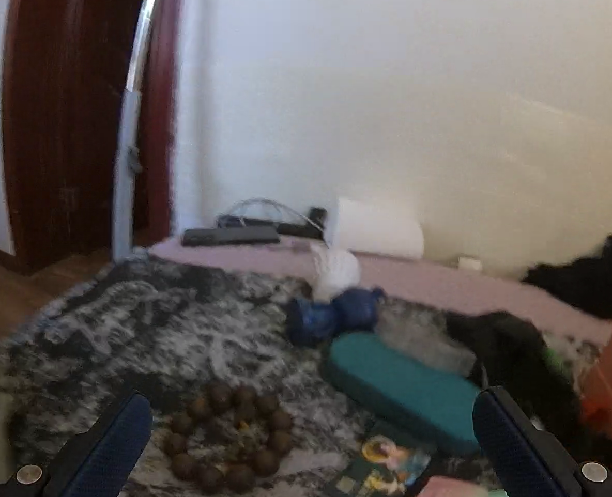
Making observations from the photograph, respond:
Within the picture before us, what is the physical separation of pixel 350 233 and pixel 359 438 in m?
0.397

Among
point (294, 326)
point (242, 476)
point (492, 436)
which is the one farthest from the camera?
point (294, 326)

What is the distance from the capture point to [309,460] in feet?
0.705

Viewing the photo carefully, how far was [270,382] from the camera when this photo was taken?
0.951 feet

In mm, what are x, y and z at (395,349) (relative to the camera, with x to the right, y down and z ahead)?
(83, 92, 297)

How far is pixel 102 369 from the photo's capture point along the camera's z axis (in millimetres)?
275

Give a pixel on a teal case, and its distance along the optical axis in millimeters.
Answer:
(406, 387), 260 millimeters

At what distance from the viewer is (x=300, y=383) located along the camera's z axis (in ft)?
0.960

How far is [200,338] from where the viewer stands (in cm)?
34.1

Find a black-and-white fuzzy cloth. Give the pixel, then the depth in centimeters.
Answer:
[150, 330], 34.4 centimeters

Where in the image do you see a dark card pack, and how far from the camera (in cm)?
(380, 475), 20.4 cm

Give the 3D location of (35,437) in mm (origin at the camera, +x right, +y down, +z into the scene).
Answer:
(-224, 149, 183)

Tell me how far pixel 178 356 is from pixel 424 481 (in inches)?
9.87

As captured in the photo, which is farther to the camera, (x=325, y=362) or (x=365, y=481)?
(x=325, y=362)

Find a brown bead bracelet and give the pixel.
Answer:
[228, 436]

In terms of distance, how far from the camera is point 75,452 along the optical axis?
61 millimetres

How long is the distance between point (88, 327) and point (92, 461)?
1.103 ft

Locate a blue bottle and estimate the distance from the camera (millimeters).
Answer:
[333, 316], 353 millimeters

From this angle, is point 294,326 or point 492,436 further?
point 294,326

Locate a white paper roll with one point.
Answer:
(380,228)

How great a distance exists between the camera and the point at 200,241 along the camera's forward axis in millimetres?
536

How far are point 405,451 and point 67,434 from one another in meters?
0.274

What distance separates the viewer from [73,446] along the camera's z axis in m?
0.063
